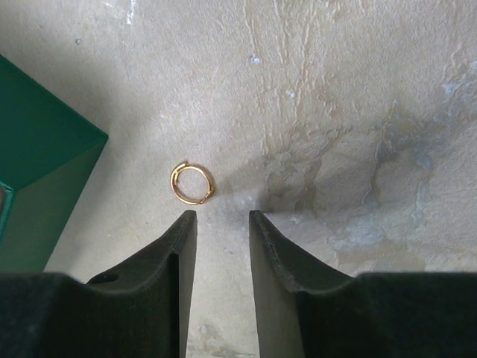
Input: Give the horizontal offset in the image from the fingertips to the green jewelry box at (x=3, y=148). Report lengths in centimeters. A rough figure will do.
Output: 8 cm to the left.
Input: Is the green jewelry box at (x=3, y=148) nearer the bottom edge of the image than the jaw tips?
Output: No.
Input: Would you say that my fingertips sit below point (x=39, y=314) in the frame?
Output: No.
